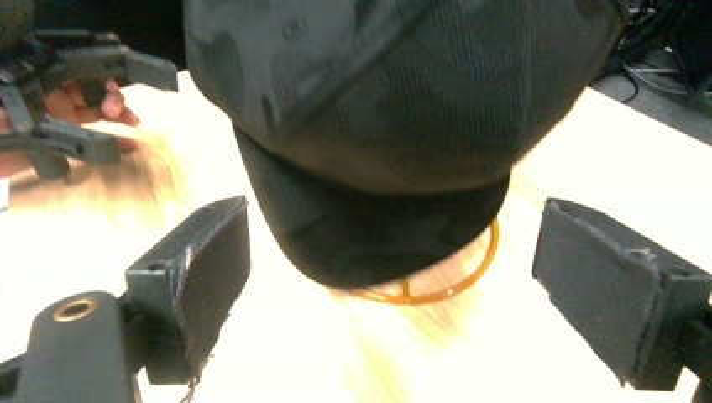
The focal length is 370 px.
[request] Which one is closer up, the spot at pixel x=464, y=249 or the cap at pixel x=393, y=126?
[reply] The cap at pixel x=393, y=126.
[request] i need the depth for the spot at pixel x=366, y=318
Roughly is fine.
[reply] Approximately 247mm.
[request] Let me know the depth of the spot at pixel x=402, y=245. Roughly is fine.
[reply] Approximately 241mm.
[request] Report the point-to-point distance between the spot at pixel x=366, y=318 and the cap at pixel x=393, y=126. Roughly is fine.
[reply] Approximately 162mm.
